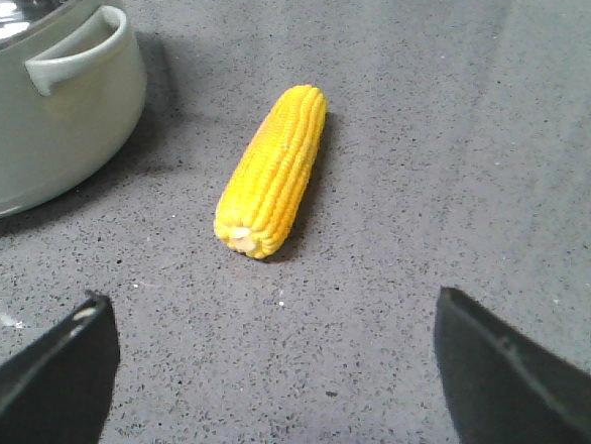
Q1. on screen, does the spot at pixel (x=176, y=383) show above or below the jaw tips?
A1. Below.

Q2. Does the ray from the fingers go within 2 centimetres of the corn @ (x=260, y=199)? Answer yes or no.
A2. No.

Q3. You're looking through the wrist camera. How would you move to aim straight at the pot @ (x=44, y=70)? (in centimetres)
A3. Left by 13.0 centimetres; up by 3.5 centimetres.

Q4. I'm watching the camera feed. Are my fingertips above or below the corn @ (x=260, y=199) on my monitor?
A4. Below.

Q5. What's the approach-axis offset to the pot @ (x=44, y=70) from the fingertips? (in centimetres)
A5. About 19.8 centimetres.

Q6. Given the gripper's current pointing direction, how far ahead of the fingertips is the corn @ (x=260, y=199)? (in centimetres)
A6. About 18.9 centimetres.

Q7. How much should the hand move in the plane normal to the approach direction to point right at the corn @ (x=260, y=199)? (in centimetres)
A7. Left by 0.5 centimetres; down by 4.2 centimetres.

